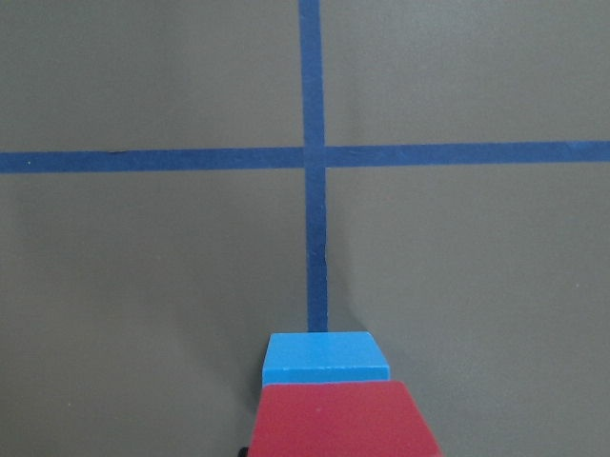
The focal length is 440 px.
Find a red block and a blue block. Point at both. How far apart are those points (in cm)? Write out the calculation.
Red block: at (343, 421), depth: about 14.1 cm
Blue block: at (326, 357), depth: about 18.0 cm
Gap across the image: about 1.0 cm
Depth gap = 18.0 - 14.1 = 3.9 cm
Straight-line distance = sqrt(gap across the image^2 + depth gap^2) = sqrt(1.0^2 + 3.9^2) = 4.0 cm
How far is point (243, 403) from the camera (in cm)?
21.9
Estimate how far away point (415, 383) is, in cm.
21.8
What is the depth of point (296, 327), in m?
0.22
